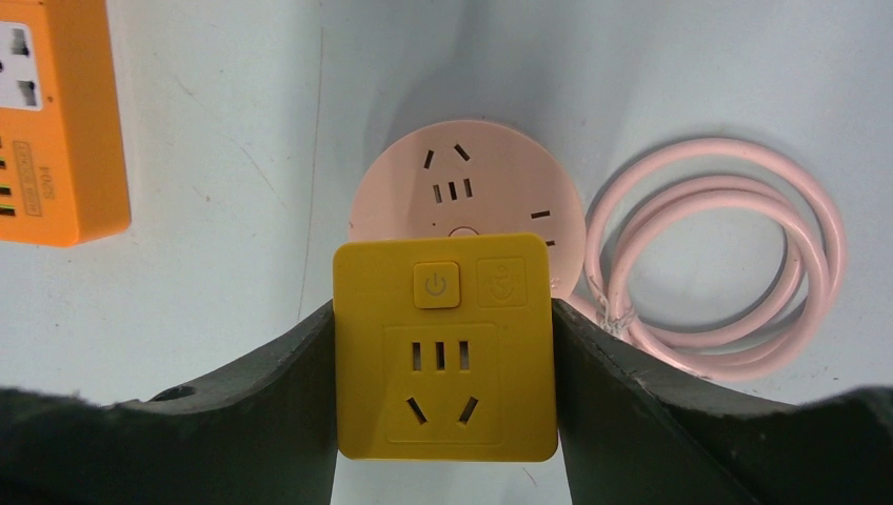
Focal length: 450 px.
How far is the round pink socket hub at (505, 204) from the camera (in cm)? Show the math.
Physical span ≈ 9.0 cm
Edge pixels: (371, 167), (585, 227)
Span in pixels = sqrt((585 - 371)^2 + (227 - 167)^2) = 222 px
Distance from the camera = focal length * physical span / span in pixels = 450 * 9.0 / 222 = 18.2 cm
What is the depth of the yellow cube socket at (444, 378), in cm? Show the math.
Physical span ≈ 5.6 cm
Edge pixels: (438, 239), (448, 458)
Span in pixels = sqrt((448 - 438)^2 + (458 - 239)^2) = 219 px
Distance from the camera = focal length * physical span / span in pixels = 450 * 5.6 / 219 = 11.5 cm
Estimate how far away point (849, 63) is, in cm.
18.1
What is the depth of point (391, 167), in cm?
18.4
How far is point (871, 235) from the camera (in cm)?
19.9
